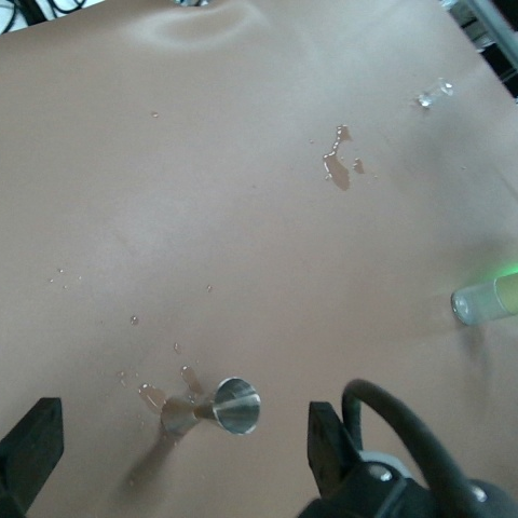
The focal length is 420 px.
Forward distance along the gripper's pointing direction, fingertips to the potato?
I can't spot any potato.
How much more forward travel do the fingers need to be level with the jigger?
20.1 cm forward.
